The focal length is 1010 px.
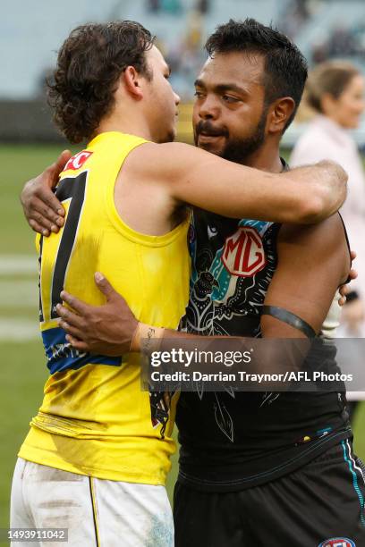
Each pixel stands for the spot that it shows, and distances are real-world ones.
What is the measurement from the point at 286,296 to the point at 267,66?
2.67 feet

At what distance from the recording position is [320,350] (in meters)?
3.45

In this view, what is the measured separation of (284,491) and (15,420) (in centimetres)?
407

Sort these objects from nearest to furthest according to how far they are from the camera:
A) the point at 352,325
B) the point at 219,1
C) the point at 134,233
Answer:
the point at 134,233, the point at 352,325, the point at 219,1

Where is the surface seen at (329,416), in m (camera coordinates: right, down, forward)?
(0.51, 0.49, 3.49)

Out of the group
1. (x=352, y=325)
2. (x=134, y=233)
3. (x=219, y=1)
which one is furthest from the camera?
(x=219, y=1)

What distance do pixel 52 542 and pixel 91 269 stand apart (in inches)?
33.2

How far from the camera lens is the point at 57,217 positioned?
3.27m

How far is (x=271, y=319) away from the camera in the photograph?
3205 mm

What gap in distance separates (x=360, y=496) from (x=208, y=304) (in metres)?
0.82

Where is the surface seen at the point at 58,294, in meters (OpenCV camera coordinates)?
(-0.40, 0.07, 3.24)

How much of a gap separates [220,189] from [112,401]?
733 mm

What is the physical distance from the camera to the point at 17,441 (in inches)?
265

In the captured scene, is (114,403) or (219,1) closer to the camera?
(114,403)

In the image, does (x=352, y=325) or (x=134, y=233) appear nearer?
(x=134, y=233)

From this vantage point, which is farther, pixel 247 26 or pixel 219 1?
pixel 219 1

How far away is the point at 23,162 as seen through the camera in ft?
84.1

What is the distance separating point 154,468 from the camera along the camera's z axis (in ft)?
10.3

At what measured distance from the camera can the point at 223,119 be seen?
134 inches

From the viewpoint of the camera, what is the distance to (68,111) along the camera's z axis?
3.43 metres

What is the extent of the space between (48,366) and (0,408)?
14.2 ft

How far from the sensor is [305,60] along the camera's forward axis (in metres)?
3.57

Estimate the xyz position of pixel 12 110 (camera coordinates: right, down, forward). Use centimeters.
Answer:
(-522, -500, 3094)
